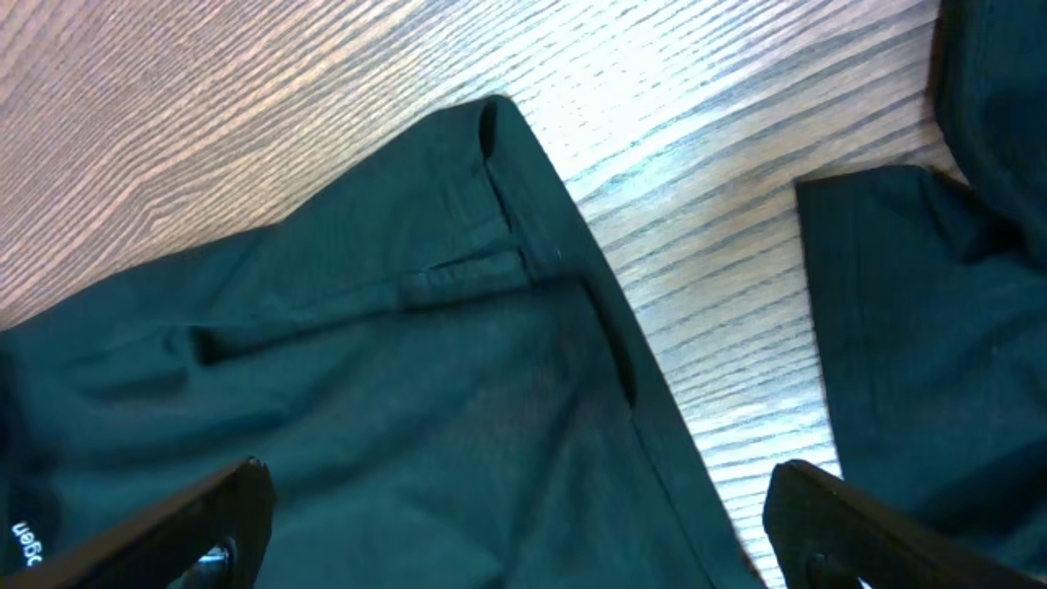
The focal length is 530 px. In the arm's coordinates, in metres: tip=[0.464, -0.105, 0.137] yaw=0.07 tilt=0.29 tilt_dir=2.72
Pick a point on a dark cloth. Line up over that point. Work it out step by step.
Dark cloth: at (925, 246)
Spot straight below the gripper: (605, 283)
Offset right in the picture ≈ 0.113 m
Offset up in the picture ≈ 0.024 m
Picture right, in the arm's axes = (cos(yaw), sin(yaw)) = (cos(0.07), sin(0.07)) = (0.998, 0.070)
Picture up, in the arm's axes = (-sin(yaw), cos(yaw)) = (-0.070, 0.998)
Move = offset right × picture right + offset up × picture up = 0.113 × (0.998, 0.070) + 0.024 × (-0.070, 0.998) = (0.111, 0.032) m
New position = tip + move = (0.464, -0.105) + (0.111, 0.032) = (0.575, -0.073) m
Length of the move = √(0.111² + 0.032²) = 0.116 m
Lined up before moving (within 0.02 m)? 0.116 ≥ 0.02, so no
